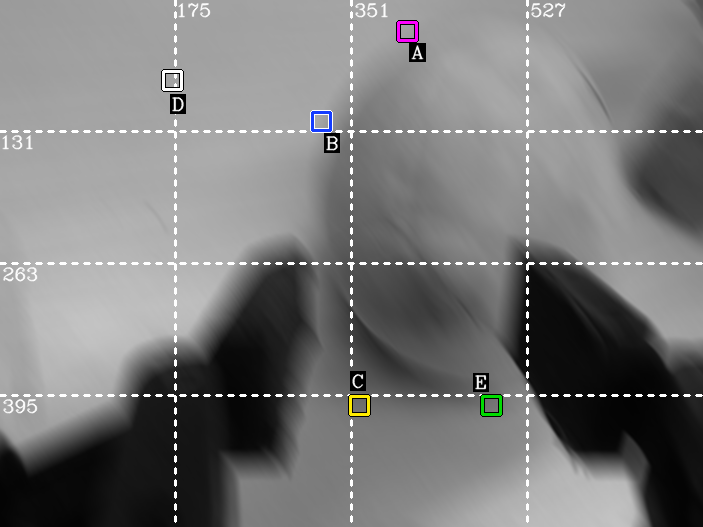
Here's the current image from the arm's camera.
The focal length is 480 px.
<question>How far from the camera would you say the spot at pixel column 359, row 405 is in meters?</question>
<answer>0.195</answer>
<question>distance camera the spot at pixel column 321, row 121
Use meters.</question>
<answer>0.280</answer>
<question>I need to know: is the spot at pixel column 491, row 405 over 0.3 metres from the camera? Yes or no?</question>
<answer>no</answer>
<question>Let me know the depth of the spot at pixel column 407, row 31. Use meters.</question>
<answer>0.346</answer>
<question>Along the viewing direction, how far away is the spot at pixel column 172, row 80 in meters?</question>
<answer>0.275</answer>
